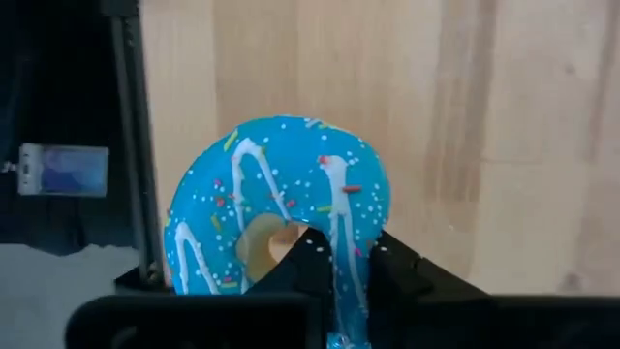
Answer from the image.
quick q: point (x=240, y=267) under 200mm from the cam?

Yes

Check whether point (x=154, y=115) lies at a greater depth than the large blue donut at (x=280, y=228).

Yes

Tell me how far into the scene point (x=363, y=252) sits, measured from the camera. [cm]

8.3cm

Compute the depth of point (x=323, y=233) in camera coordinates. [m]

0.088m

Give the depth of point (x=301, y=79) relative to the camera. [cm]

16.2cm

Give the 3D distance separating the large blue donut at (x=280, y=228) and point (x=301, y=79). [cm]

9.5cm

